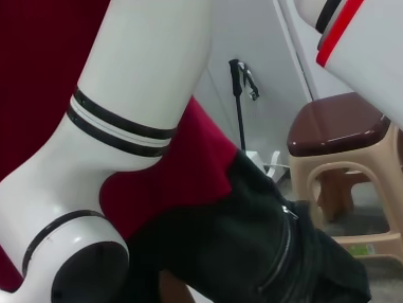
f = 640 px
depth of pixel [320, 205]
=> In this image, the depth of pixel [320, 205] is roughly 6.8 ft.
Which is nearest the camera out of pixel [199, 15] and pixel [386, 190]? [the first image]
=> When pixel [199, 15] and pixel [386, 190] are compared by distance to the camera, the closer is pixel [199, 15].
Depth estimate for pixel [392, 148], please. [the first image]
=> Pixel [392, 148] is at a depth of 5.6 ft.
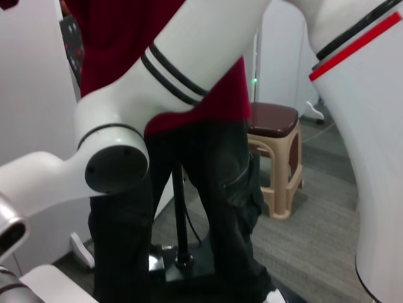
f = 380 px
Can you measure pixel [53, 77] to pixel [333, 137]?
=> The distance separating pixel [53, 77] and pixel [333, 137] is roughly 5.8 ft.
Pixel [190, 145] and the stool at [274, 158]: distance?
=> The actual distance between pixel [190, 145] and the stool at [274, 158] is close to 2.7 ft.
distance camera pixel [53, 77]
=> Pixel [53, 77] has a depth from the camera of 4.3 ft.
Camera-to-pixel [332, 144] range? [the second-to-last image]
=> The camera's distance to pixel [332, 144] comes out to 5.7 ft.
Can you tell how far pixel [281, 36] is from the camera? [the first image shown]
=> The z-distance from the camera to pixel [281, 36] is 6.9 ft.
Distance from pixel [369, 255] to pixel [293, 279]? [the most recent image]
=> The estimated distance from pixel [369, 255] to pixel [293, 279] is 4.1 ft.
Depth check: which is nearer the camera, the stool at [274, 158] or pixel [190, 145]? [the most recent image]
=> Depth-wise, of the stool at [274, 158] and pixel [190, 145], the nearer is pixel [190, 145].
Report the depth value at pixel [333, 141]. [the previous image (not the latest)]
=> Measured from the camera, pixel [333, 141] is 5.7 ft away.
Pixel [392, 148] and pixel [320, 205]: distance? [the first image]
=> The estimated distance from pixel [320, 205] to pixel [392, 148] is 1.4 ft.
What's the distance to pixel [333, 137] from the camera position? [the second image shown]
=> In camera coordinates, pixel [333, 137] has a depth of 8.1 ft.
